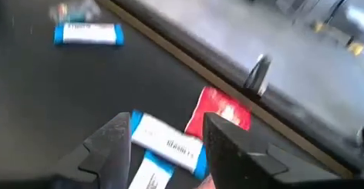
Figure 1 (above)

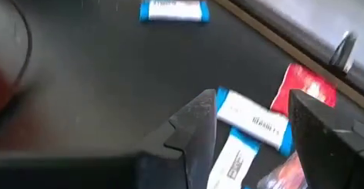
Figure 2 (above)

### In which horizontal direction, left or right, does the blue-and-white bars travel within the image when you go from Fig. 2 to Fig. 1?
left

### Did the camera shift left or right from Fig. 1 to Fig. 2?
left

